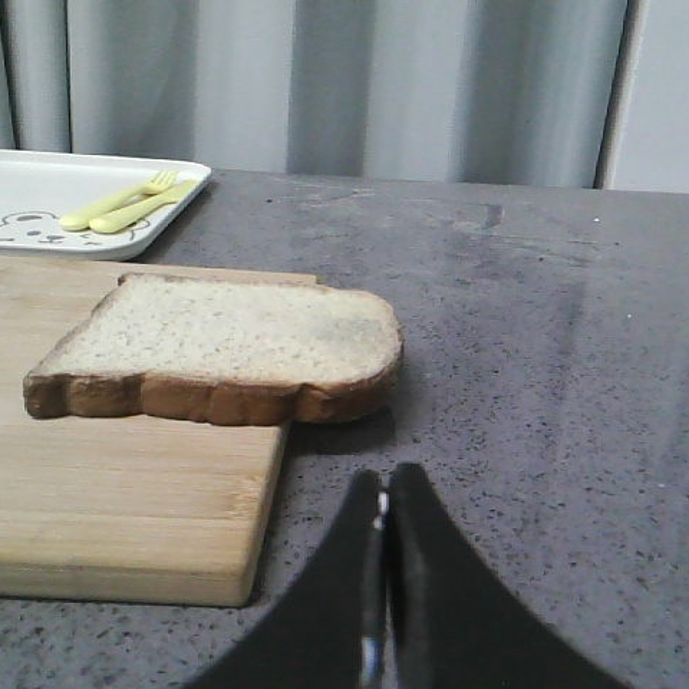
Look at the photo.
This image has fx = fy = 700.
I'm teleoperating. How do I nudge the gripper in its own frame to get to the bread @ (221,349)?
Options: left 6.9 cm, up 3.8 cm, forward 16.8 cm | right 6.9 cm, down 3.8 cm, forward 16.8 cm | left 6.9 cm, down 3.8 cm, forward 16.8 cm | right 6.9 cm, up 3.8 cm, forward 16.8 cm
left 6.9 cm, down 3.8 cm, forward 16.8 cm
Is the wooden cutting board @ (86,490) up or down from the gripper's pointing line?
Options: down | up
down
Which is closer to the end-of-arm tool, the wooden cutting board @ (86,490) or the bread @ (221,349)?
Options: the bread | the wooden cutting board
the wooden cutting board
